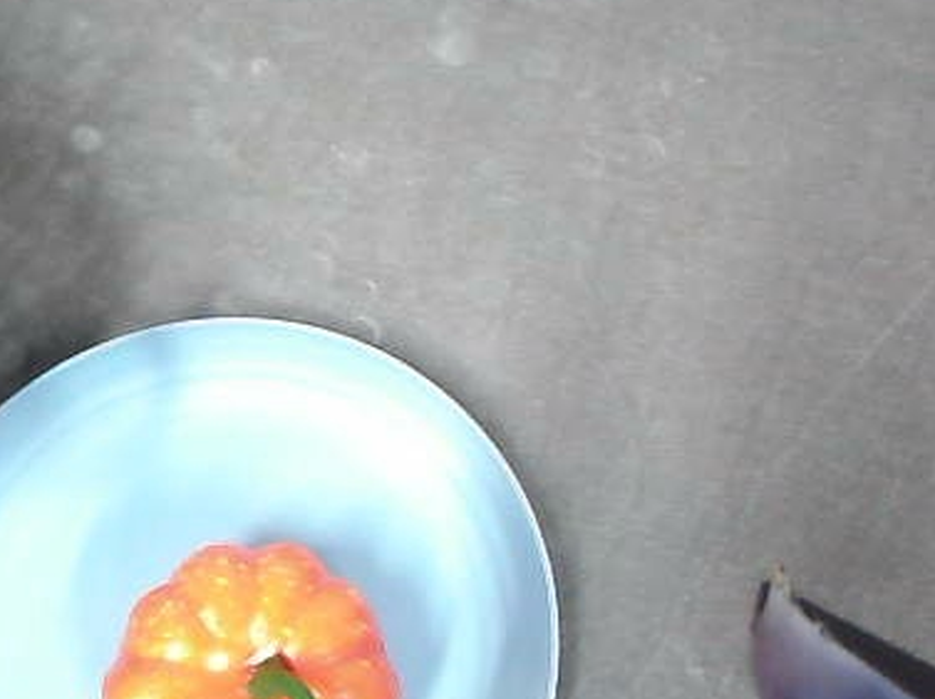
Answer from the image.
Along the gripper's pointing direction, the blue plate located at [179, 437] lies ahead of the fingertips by 22.9 cm.
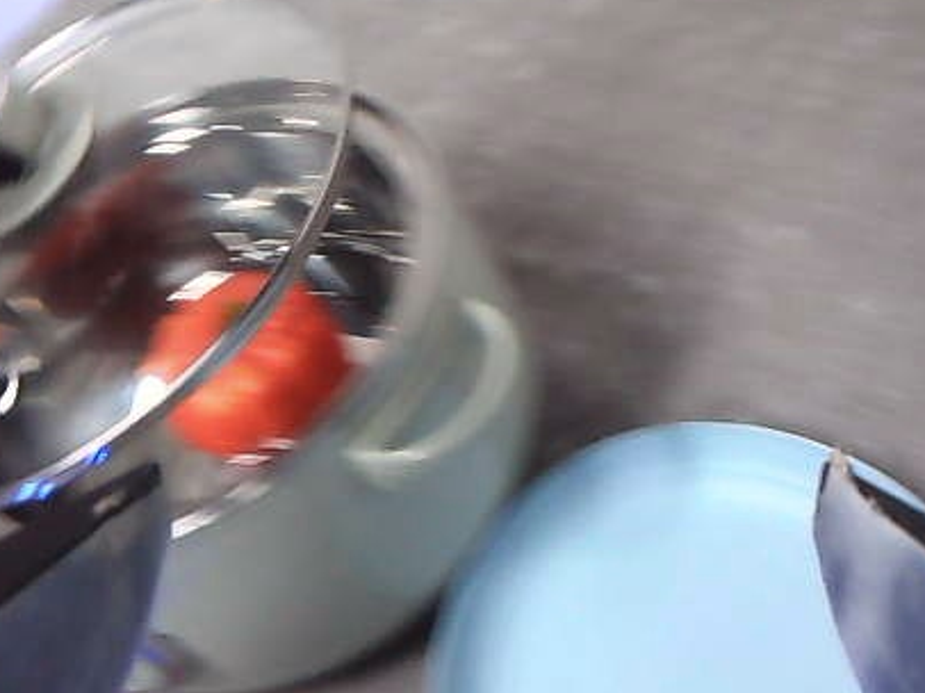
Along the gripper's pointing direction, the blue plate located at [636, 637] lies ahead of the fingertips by 20.4 cm.
